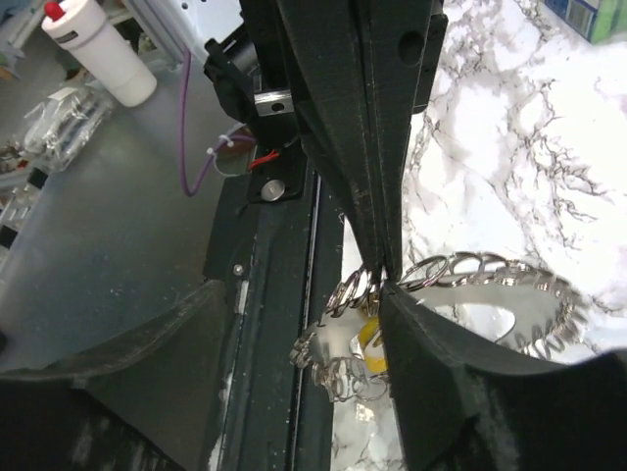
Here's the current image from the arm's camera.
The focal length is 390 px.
Find the depth of the spot at column 598, row 86. Measure in centimetres. -> ~37.3 cm
Would the spot at column 329, row 244 be farther from the viewpoint than the spot at column 26, row 247? -> no
Which is the far one, the spot at column 437, row 108 or the spot at column 269, row 63? -> the spot at column 437, row 108
Find the distance between the spot at column 329, row 244 and the spot at column 269, row 63. Measure in centimetres. -> ~25.1 cm
Work out how far the spot at column 286, row 242 is from the camera's viewpoint. Measure in centimetres. -> ~41.3 cm
I want to know how far the spot at column 155, row 276 is from the camera. Measure in centimetres. -> ~45.5 cm
Give me the direct distance from the spot at column 155, row 276 to the spot at column 26, row 247. Measure in centimetres. -> ~28.4 cm
